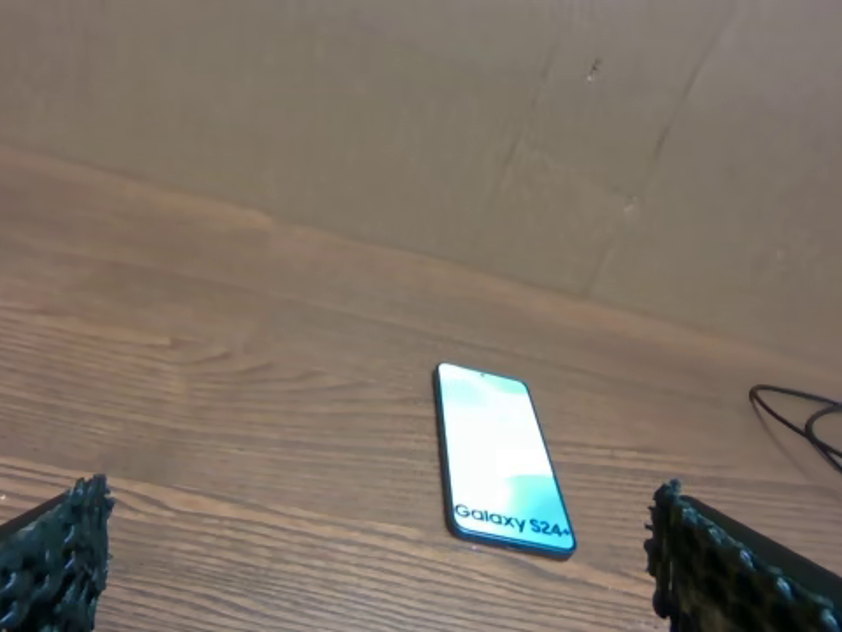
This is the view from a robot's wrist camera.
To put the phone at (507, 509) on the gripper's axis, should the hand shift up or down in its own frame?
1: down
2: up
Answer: 1
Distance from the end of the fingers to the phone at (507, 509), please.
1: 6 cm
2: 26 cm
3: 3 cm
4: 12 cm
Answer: 2
